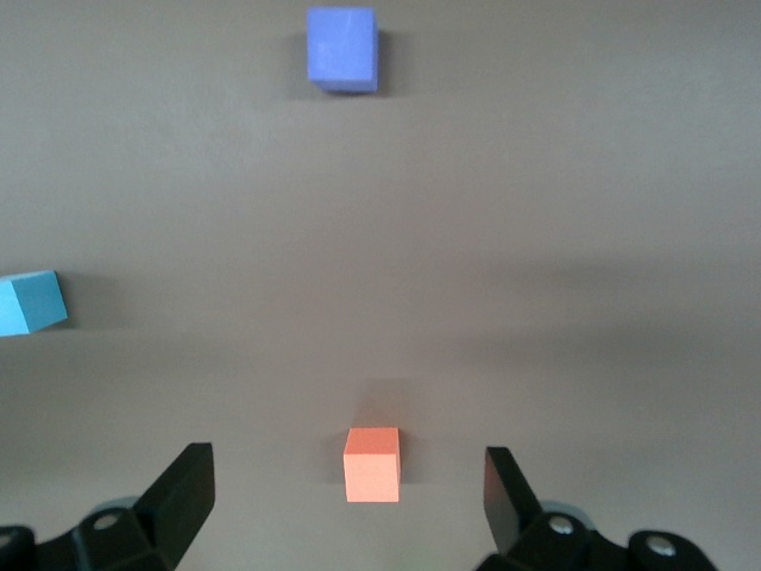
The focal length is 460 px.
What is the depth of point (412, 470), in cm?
58.0
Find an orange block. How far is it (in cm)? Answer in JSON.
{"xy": [371, 452], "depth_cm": 52.2}
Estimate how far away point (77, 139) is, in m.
0.508
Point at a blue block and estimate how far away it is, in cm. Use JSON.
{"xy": [341, 35], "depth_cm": 40.6}
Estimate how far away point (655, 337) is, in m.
0.521
